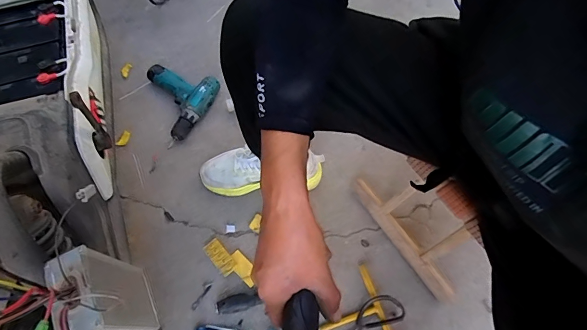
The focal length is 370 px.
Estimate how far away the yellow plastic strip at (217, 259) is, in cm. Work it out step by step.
Edges: (208, 241), (232, 273)
Physical span ≈ 8.6 cm
Span in pixels = √((232 − 208)² + (273 − 241)²) = 40 px
Depth = focal length × physical span ÷ span in pixels = 370 × 8.6 ÷ 40 = 79.5 cm
